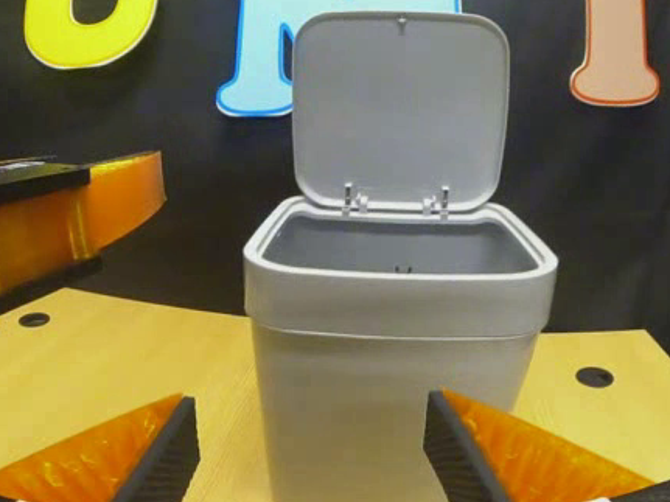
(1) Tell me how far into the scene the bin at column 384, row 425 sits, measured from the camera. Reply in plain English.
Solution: The depth of the bin at column 384, row 425 is 318 millimeters.
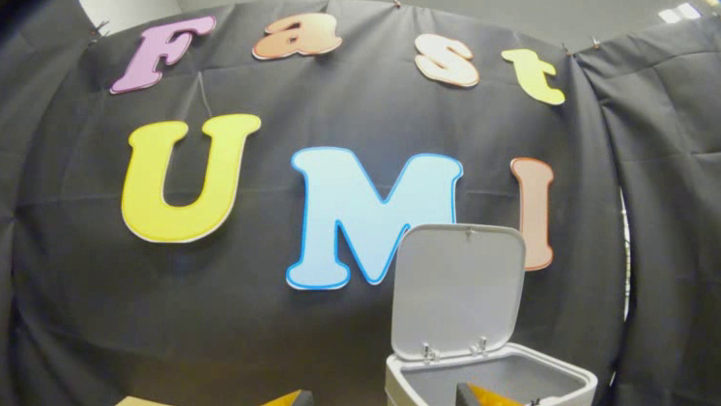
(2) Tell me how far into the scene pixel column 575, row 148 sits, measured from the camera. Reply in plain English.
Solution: The depth of pixel column 575, row 148 is 883 millimeters.
